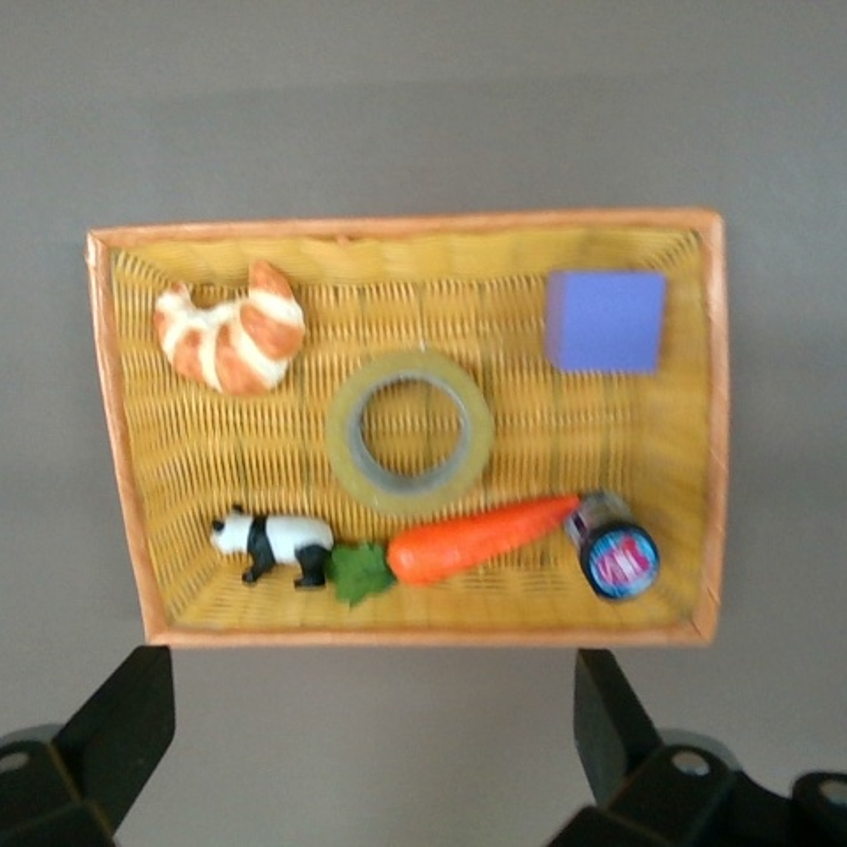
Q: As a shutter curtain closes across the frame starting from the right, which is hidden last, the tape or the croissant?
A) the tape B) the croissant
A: B) the croissant
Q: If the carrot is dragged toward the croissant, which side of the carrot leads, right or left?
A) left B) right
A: A) left
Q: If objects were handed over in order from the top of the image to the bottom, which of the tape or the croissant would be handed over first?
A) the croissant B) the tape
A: A) the croissant
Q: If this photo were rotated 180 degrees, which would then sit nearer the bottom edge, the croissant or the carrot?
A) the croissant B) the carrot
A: A) the croissant
